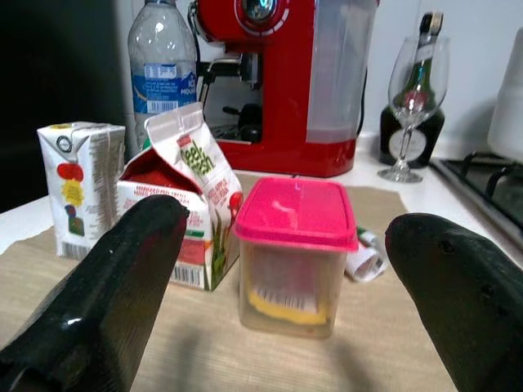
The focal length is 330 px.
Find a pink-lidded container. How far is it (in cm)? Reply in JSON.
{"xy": [295, 254], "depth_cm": 15.9}
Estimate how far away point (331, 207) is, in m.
0.188
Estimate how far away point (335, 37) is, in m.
0.414
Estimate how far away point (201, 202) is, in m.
0.191
